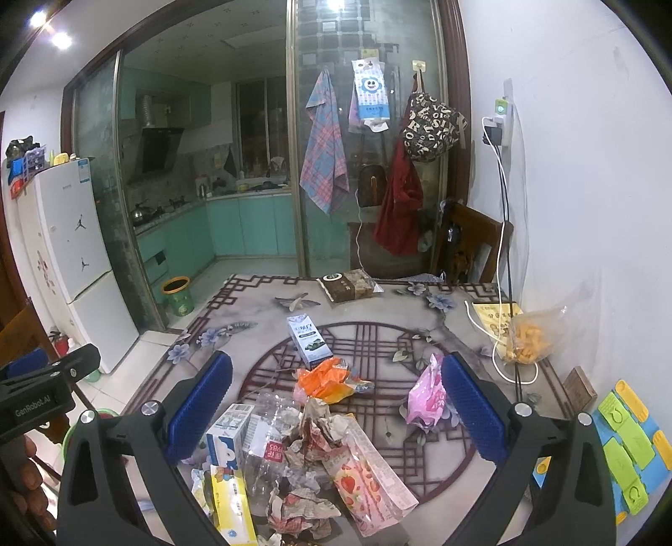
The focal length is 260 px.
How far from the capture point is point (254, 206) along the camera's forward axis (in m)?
2.57

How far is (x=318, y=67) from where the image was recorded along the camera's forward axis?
0.84 meters

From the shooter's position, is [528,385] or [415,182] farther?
[415,182]

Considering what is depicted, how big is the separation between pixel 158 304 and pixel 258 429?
1.90 metres

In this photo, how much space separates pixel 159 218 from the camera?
6.226ft

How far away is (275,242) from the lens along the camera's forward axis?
2.78m

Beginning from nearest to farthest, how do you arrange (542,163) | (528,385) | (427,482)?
(427,482) < (528,385) < (542,163)

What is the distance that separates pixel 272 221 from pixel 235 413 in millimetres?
2545

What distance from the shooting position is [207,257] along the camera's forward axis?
107.18 inches

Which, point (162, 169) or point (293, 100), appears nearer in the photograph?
point (293, 100)

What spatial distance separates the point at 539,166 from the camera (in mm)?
459

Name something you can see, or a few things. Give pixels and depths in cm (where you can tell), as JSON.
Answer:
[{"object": "charger cable", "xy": [500, 253]}, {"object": "orange wrapper", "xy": [328, 378], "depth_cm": 39.0}, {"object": "strawberry packet", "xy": [365, 479], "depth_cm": 22.1}, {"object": "dark snack pack", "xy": [346, 286], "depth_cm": 68.8}, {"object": "pink wrapper", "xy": [426, 397], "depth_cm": 38.2}]

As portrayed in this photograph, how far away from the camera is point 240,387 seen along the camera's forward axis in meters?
0.43

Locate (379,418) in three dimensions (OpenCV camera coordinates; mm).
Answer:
(70, 218, 372)

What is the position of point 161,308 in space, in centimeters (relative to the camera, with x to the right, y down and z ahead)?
(-139.6, 20.3, 171.3)

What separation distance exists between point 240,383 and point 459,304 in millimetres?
573

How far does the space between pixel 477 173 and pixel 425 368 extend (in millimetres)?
818

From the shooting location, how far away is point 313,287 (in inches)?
29.78
